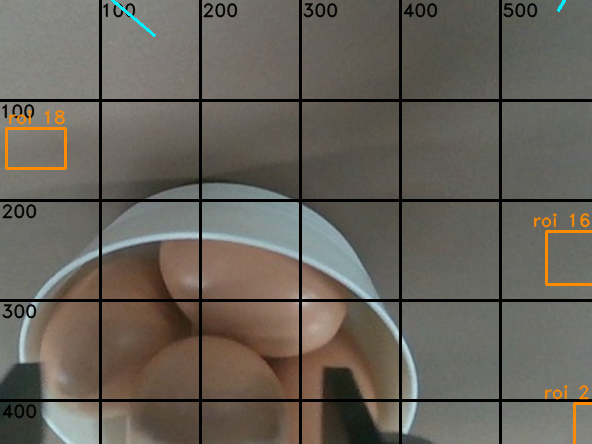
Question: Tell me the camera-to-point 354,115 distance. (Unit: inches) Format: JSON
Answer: {"answer_in": 7.1}

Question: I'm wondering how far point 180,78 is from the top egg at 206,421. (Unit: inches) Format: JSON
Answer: {"answer_in": 3.8}

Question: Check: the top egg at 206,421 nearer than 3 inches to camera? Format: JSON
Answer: {"answer": false}

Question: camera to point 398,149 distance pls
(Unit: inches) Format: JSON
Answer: {"answer_in": 7.4}

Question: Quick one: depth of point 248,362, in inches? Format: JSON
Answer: {"answer_in": 6.4}

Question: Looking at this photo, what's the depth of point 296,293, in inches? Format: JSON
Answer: {"answer_in": 6.5}

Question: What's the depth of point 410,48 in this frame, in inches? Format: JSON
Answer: {"answer_in": 6.7}

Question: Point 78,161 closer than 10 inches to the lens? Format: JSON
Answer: {"answer": true}

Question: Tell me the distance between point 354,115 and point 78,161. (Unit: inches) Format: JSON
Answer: {"answer_in": 3.6}

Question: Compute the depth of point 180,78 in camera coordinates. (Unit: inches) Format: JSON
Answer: {"answer_in": 6.8}

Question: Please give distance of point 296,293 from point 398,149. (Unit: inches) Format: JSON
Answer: {"answer_in": 2.2}

